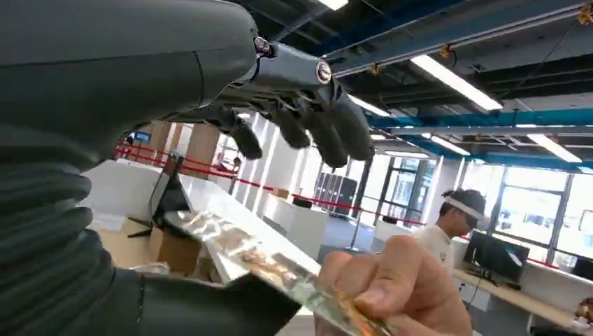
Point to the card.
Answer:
(280,269)

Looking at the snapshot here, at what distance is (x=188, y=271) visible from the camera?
96.5 centimetres

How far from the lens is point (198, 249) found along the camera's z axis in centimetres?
97.4

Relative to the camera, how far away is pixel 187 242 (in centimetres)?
96.2
